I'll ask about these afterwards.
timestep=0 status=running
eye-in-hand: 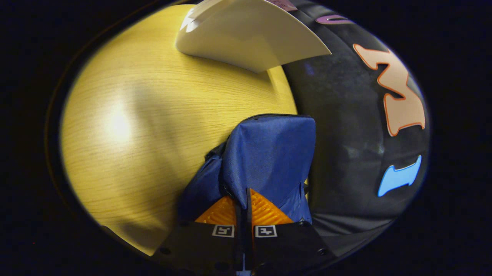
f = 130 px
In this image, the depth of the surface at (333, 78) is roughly 12.1 in.
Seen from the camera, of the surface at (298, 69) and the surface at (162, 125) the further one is the surface at (298, 69).
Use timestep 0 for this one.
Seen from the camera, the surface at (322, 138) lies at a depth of 16.7 in.
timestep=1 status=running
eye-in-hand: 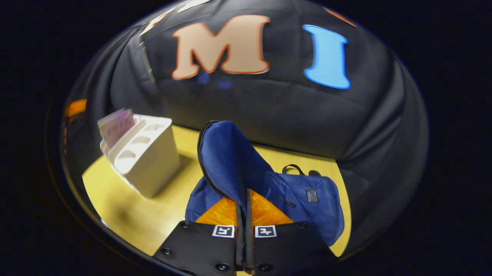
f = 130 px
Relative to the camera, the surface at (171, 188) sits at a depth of 13.6 in.
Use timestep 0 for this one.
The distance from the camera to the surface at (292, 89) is 17.7 in.
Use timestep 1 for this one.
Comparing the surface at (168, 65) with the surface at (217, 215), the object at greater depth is the surface at (168, 65).
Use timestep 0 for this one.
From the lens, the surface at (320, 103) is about 15.3 in away.
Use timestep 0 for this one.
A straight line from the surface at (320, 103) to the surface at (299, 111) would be 4.1 in long.
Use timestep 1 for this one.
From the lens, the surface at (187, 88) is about 17.0 in away.
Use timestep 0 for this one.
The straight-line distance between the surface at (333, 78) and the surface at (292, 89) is 7.3 in.
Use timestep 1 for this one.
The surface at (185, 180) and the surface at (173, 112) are 16.0 in apart.
